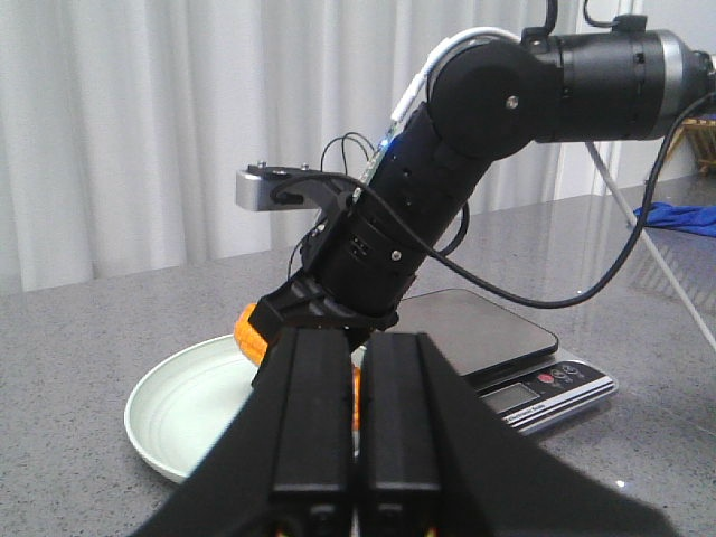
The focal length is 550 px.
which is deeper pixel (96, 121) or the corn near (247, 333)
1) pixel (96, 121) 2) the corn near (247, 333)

1

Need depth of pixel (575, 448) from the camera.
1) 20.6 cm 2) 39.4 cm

2

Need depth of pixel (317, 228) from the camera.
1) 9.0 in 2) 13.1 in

2

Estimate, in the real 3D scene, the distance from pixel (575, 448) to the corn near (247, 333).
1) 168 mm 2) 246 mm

2

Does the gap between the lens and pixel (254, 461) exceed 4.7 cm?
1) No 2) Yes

2

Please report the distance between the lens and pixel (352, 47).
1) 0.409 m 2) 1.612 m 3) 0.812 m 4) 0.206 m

3

